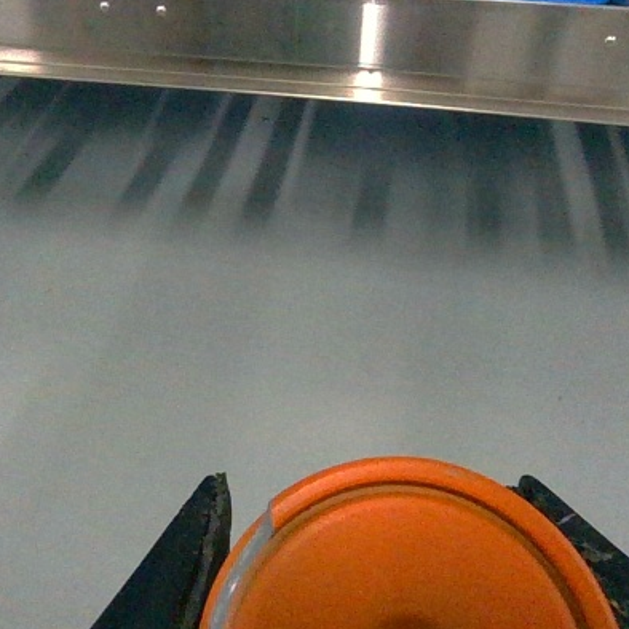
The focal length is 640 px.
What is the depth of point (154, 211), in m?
0.999
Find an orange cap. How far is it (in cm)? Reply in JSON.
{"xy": [398, 585], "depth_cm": 6.8}
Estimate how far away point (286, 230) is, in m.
0.966
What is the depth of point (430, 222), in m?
0.977
